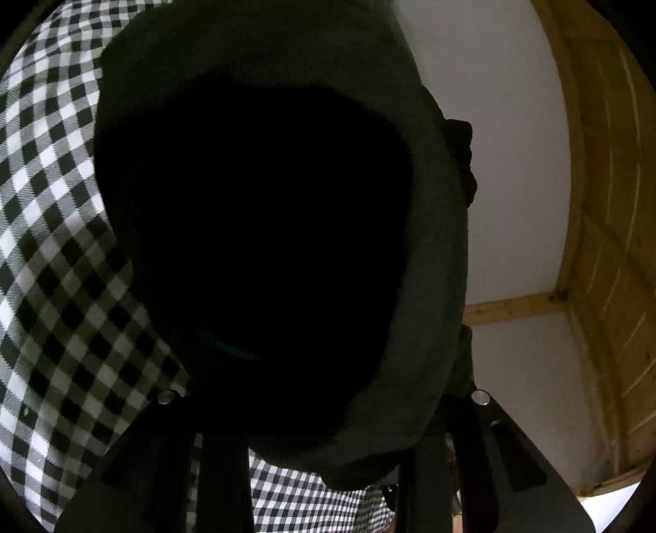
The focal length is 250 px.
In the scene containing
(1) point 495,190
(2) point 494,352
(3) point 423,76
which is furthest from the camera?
(2) point 494,352

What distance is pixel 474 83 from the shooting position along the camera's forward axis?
0.588 metres

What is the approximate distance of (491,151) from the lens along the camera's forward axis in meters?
0.739

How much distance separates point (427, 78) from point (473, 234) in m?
0.686

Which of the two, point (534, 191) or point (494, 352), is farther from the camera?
point (494, 352)

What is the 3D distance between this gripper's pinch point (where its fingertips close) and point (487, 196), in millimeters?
1052

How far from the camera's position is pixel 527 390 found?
828 millimetres

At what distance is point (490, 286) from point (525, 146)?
757 millimetres

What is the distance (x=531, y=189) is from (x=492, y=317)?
0.733 m

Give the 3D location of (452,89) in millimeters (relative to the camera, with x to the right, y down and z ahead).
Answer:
(446, -642, 634)

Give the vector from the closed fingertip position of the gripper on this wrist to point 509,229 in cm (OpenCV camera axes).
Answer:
(83.7, -23.1, 79.2)

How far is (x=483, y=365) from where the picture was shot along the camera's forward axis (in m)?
1.046

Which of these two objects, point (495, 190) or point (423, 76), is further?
point (495, 190)

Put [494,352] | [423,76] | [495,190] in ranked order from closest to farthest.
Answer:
[423,76]
[495,190]
[494,352]

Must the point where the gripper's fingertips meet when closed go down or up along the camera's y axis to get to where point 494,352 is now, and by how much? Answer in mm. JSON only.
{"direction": "down", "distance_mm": 383}

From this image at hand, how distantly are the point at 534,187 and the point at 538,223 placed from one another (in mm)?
188

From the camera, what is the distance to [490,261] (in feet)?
3.459

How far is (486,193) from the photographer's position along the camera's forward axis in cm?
85.4

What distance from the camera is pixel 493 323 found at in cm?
118.8

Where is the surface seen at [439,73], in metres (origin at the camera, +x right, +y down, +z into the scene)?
(0.396, -0.687, 0.609)

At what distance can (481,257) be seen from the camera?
105.3cm

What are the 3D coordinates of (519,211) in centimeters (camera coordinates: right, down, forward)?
(85.5, -26.7, 85.2)

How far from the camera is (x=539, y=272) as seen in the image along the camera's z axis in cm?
100.3

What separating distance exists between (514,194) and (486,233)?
225mm

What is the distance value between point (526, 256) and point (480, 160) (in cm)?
57.6
